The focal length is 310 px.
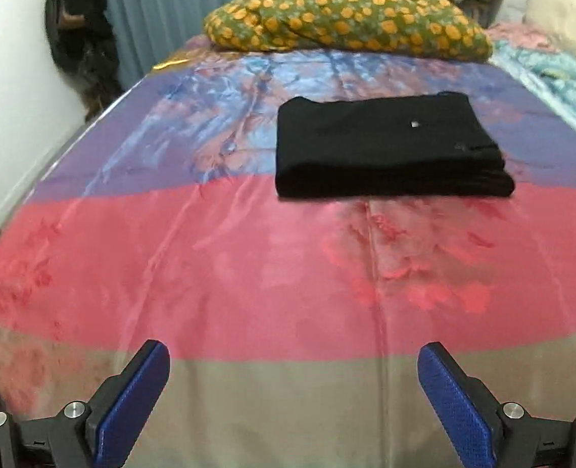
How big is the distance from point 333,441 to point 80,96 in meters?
2.79

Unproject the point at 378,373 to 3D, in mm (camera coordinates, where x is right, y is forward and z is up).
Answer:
(66, 204, -100)

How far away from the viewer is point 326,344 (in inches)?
8.92

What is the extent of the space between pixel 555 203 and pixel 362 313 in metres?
0.36

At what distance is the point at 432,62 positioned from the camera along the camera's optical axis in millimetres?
801

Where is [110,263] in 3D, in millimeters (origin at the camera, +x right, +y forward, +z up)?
(-206, 321, -31)

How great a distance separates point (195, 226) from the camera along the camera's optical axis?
0.35 m

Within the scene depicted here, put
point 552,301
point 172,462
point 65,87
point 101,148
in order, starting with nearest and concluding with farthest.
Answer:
point 172,462, point 552,301, point 101,148, point 65,87

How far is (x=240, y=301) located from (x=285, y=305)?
40 millimetres

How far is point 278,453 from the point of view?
17.2 cm

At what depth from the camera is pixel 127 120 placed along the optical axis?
0.64m

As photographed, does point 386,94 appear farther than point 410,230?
Yes

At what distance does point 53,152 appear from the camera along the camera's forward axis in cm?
176.6

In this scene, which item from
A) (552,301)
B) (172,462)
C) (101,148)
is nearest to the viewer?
(172,462)

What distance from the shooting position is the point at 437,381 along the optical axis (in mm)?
92

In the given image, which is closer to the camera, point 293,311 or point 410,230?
point 293,311

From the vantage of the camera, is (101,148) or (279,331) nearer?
(279,331)

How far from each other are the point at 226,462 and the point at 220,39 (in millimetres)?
1172

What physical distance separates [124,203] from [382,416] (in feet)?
1.34

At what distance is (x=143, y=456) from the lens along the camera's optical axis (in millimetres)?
174

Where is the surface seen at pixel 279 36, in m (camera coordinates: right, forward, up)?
(-0.029, 0.869, 0.642)

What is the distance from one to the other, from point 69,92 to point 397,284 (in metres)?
2.67

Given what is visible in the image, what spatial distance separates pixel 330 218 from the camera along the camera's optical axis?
32.7cm
